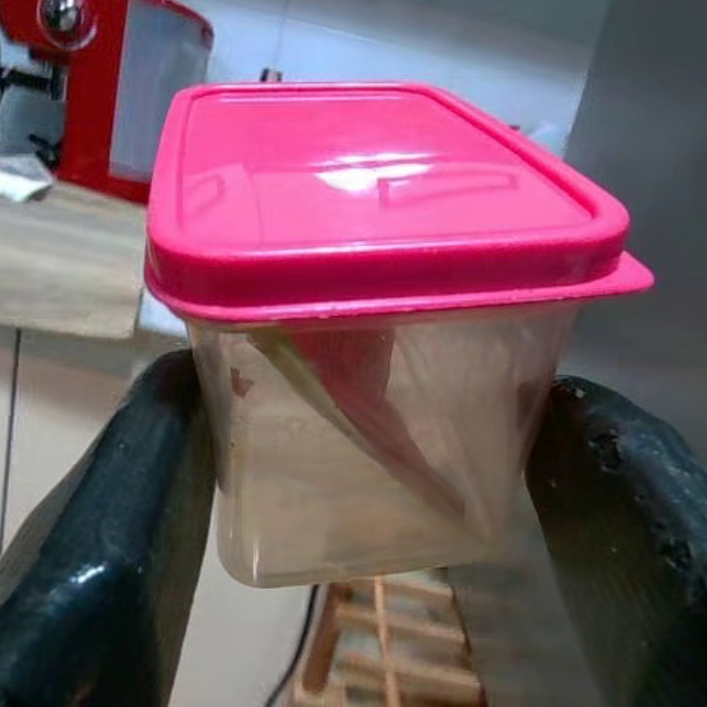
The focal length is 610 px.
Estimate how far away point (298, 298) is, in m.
0.068
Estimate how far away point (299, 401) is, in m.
0.083
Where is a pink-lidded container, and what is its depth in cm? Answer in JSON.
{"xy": [378, 263], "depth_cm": 6.8}
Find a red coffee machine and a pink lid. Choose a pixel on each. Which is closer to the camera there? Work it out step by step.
Red coffee machine: at (119, 47), depth ≈ 76.5 cm
Pink lid: at (307, 199), depth ≈ 8.3 cm
Compare the depths: 8.3 < 76.5
Closer to the camera: pink lid
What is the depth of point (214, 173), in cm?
9.5
